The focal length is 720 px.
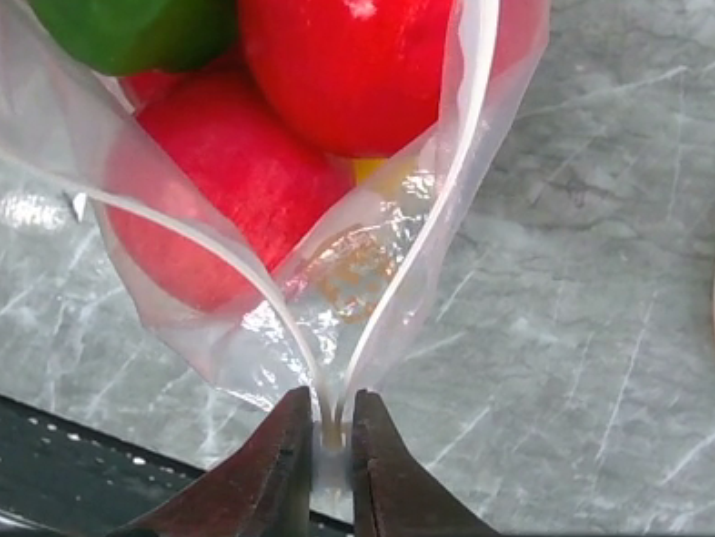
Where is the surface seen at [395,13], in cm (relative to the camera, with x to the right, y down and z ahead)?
(0.9, -5.7, 16.6)

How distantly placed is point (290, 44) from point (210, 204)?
4.9cm

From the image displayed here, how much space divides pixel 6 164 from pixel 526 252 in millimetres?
267

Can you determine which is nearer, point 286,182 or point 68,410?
point 286,182

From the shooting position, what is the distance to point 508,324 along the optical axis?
1.145 feet

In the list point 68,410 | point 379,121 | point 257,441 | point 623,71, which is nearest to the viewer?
point 257,441

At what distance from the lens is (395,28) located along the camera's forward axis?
16.7 cm

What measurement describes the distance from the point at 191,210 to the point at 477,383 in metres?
0.208

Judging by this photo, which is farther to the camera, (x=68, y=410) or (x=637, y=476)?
(x=68, y=410)

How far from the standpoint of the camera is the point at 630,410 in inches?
13.64

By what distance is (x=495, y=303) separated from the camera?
348 millimetres

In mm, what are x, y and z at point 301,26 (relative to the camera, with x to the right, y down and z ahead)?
(-13, -57, 174)

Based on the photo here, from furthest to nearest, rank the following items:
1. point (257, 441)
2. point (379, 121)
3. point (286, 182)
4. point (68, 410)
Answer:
point (68, 410), point (286, 182), point (379, 121), point (257, 441)

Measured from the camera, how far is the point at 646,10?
324 mm

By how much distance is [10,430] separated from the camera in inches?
15.32

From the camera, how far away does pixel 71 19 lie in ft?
0.606

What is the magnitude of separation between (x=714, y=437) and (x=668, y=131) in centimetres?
14.9

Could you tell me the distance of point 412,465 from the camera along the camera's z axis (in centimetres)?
10.0

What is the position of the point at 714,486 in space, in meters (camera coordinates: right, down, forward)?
(0.177, 0.108, 0.346)

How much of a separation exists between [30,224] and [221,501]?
0.330 meters

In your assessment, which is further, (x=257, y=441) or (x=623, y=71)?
(x=623, y=71)

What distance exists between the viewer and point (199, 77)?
0.214 metres

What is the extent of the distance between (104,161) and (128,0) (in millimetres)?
43
